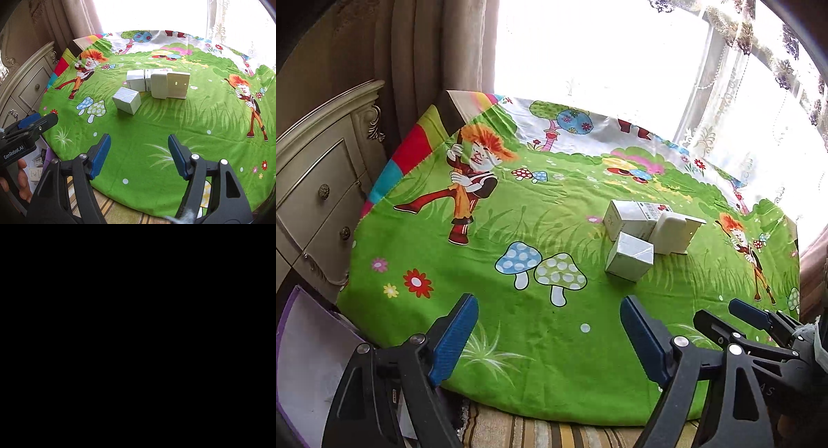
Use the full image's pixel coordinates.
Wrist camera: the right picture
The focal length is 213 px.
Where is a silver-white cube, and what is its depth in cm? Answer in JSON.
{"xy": [629, 256], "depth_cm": 21.7}
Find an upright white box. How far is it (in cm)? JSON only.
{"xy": [621, 218], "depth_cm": 25.2}
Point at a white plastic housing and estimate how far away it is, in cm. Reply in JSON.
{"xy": [676, 233], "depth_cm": 24.7}
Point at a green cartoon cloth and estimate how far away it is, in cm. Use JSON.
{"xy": [518, 331], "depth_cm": 18.7}
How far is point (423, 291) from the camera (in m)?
0.187
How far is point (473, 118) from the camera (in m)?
0.342
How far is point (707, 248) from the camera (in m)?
0.304
